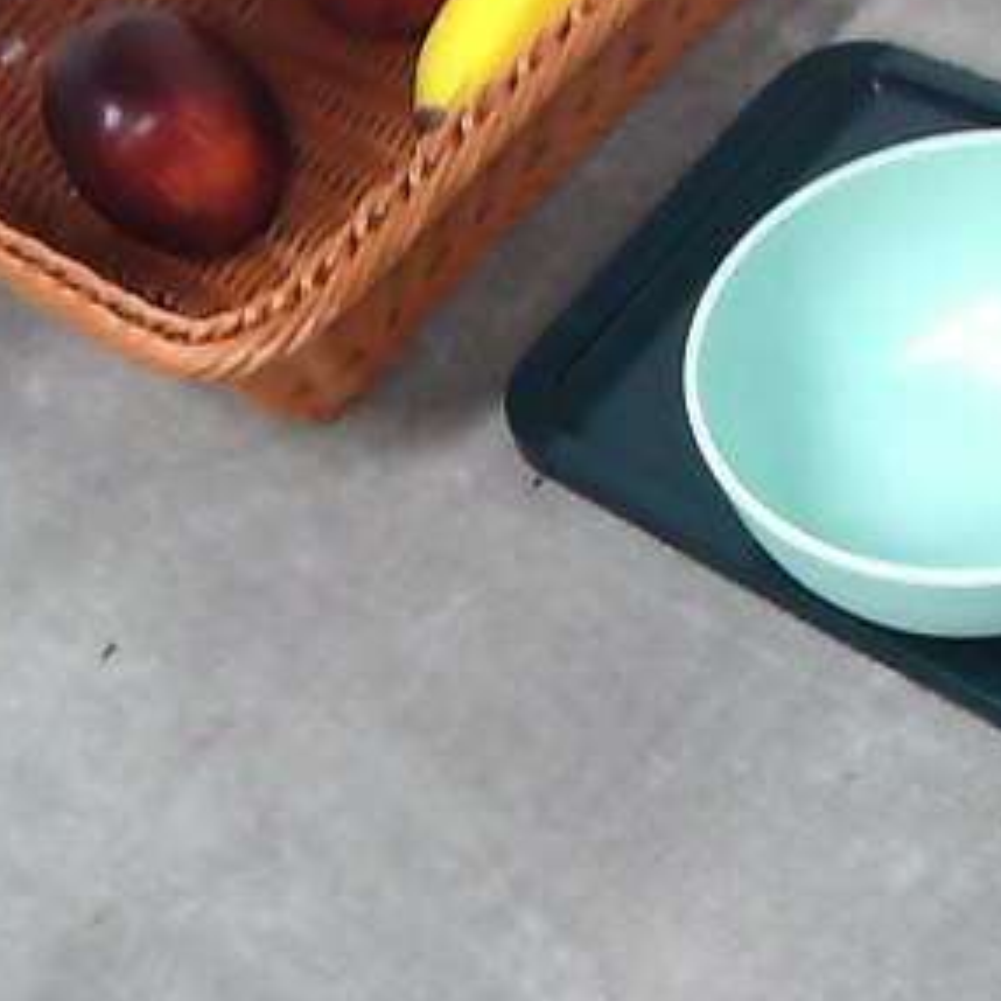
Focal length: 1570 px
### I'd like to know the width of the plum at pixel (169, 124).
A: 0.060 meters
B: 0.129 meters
A: 0.060 meters

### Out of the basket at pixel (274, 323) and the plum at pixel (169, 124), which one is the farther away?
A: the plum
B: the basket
A: the plum

